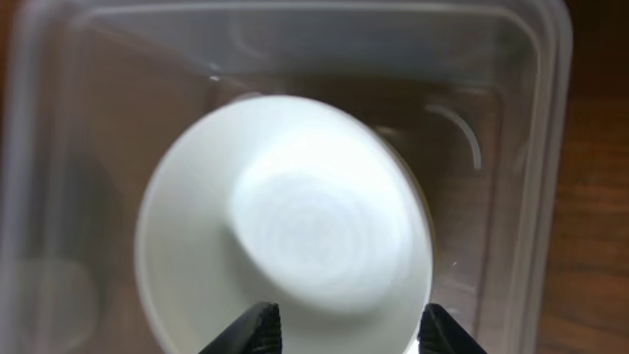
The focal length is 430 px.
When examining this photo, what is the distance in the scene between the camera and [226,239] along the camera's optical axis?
18.1 centimetres

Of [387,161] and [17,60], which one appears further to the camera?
[17,60]

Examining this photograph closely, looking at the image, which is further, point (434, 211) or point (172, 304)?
point (434, 211)

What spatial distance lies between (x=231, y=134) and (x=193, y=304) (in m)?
0.073

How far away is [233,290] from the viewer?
0.182 meters

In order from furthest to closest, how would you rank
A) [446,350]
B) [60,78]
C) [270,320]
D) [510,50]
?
[60,78] → [510,50] → [270,320] → [446,350]

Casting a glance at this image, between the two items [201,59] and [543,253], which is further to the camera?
[201,59]

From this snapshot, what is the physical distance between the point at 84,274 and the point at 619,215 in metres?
0.304

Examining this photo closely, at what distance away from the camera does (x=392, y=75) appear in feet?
0.671

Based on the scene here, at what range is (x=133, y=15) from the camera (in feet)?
0.492

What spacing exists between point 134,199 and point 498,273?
0.212 m

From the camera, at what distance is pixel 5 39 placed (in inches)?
12.28

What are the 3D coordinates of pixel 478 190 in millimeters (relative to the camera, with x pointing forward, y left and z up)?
(190, -75, -6)

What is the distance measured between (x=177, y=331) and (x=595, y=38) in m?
0.211

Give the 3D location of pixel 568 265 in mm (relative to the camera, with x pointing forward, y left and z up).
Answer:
(176, -110, -39)

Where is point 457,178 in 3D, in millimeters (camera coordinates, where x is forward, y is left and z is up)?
(193, -67, -1)

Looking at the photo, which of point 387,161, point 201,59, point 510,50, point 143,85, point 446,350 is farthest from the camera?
point 143,85

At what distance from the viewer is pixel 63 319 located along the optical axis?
0.291 meters

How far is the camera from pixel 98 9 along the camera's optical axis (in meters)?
0.149

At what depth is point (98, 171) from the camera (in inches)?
11.00

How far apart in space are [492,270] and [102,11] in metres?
0.185

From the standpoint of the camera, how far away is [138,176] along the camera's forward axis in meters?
0.267

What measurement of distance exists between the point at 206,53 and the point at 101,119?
102mm
